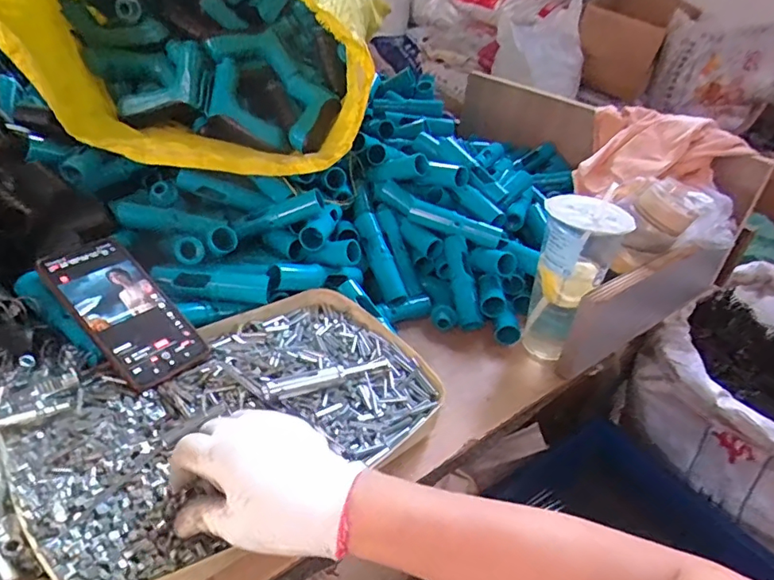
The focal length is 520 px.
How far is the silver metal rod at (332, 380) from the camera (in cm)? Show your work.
Edges: (263, 393), (389, 364)
True size across the view ≈ 12.0 cm
Size in pixels = √((389 - 263)² + (393 - 364)²) = 129 px
Distance from the camera = focal length · true size / size in pixels = 520 · 12.0 / 129 = 48.4 cm
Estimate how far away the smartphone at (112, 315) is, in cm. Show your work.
Edges: (73, 251), (177, 375)
True size across the view ≈ 15.2 cm
Size in pixels = √((177 - 73)² + (375 - 251)²) = 162 px
Distance from the camera = focal length · true size / size in pixels = 520 · 15.2 / 162 = 48.8 cm
